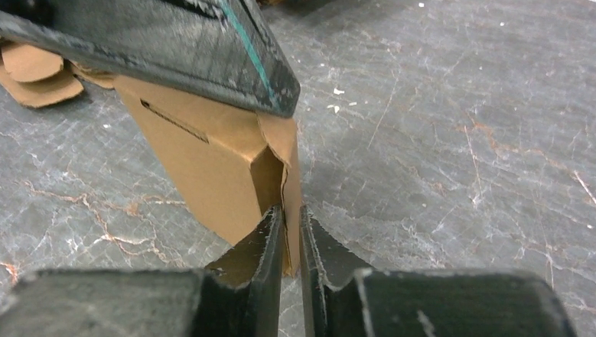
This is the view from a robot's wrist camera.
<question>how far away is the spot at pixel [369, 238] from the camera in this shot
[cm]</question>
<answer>23.7</answer>
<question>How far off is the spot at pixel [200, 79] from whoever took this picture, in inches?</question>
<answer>3.9</answer>
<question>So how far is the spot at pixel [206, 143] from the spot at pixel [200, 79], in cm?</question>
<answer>3.5</answer>
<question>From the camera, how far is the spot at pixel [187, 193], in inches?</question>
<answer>8.1</answer>
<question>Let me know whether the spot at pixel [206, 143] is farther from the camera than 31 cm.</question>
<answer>no</answer>
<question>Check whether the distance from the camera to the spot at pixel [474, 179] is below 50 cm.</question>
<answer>yes</answer>
